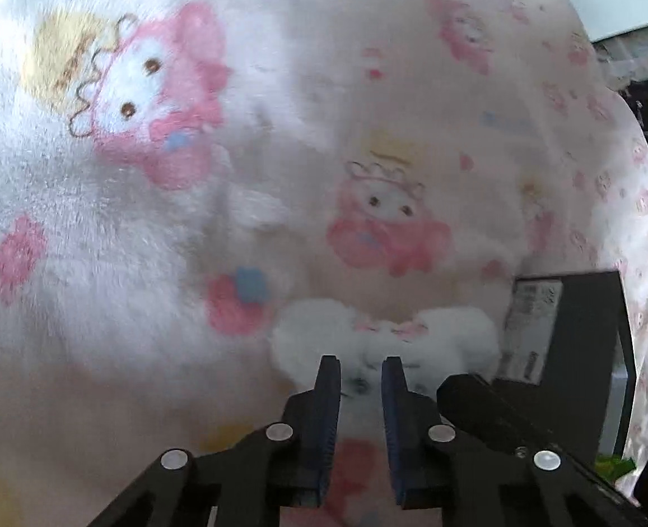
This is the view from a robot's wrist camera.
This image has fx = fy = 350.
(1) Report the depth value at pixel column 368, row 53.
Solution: 18.6 centimeters
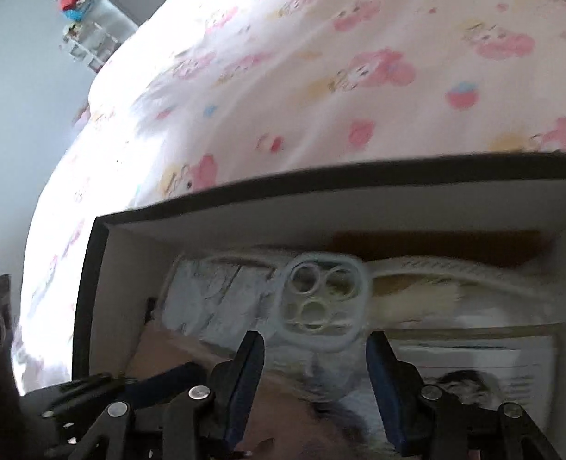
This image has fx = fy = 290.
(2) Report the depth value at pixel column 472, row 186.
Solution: 8.1 centimeters
